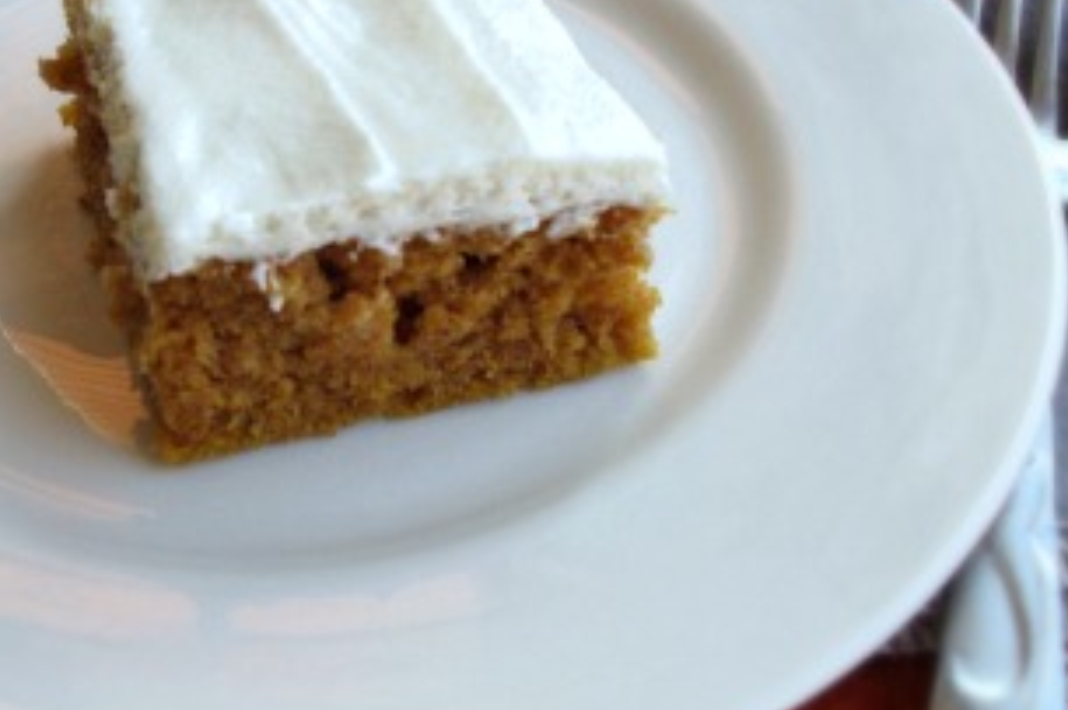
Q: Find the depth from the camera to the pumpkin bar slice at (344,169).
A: 310 mm
